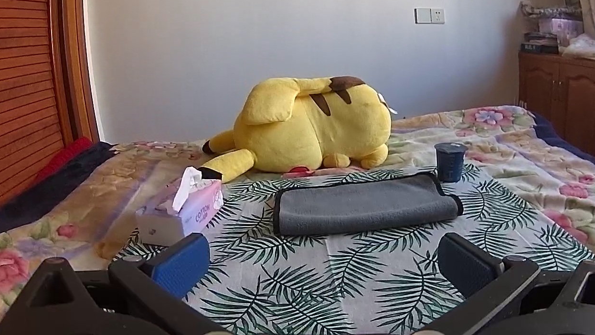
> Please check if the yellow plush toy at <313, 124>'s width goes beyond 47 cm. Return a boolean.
False
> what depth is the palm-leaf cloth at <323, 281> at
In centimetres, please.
40.7 cm
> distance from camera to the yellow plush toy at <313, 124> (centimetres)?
84.1 cm
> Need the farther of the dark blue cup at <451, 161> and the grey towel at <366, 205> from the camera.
The dark blue cup
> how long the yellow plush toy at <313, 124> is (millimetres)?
380 mm
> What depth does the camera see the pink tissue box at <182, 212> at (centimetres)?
48.4 cm
